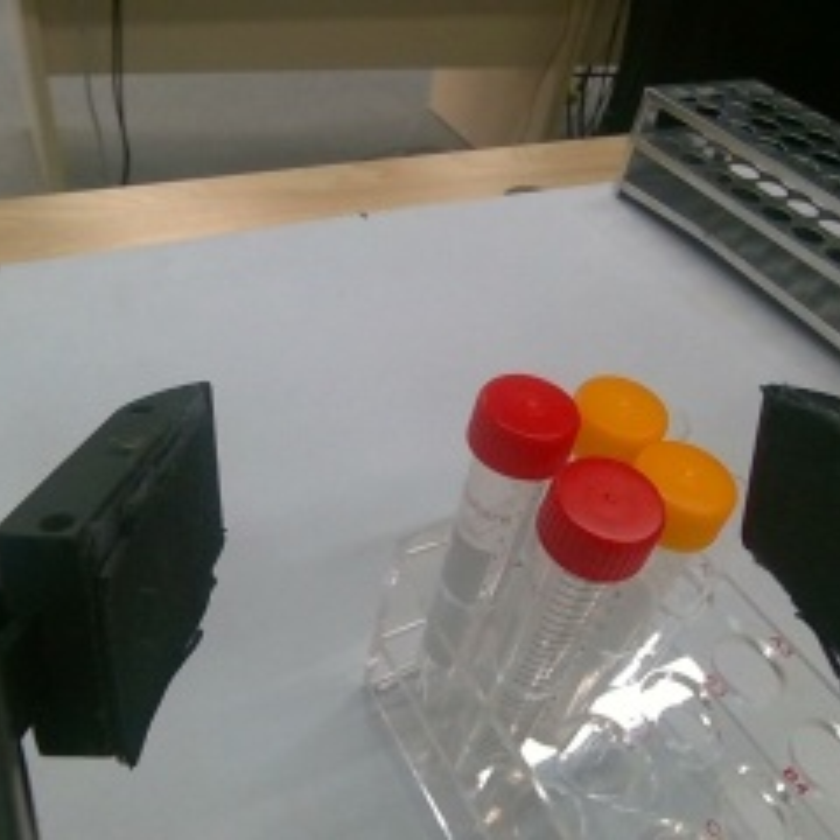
The camera sees the red cap seen at x=600, y=526 at a depth of 0.129 m.
The width of the red cap seen at x=600, y=526 is 0.020 m.
